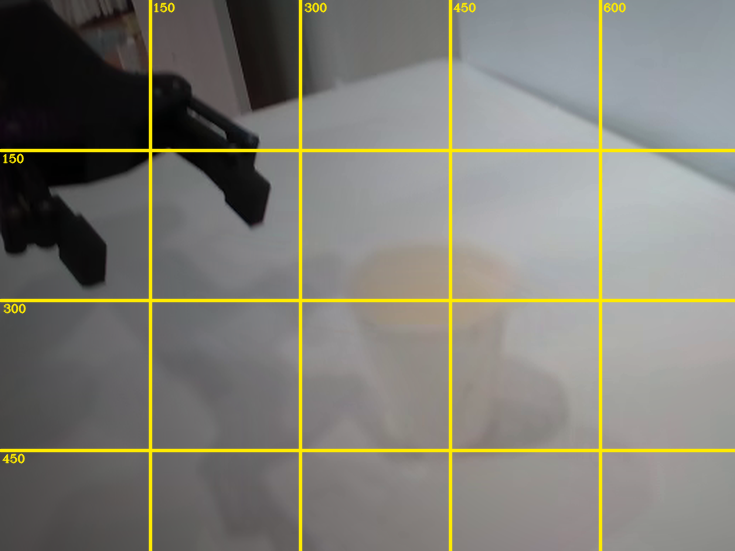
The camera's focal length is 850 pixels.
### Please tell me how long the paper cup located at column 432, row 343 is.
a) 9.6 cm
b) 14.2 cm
a) 9.6 cm

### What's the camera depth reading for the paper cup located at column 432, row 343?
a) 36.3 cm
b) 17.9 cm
a) 36.3 cm

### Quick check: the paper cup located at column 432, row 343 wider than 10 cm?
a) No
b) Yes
a) No

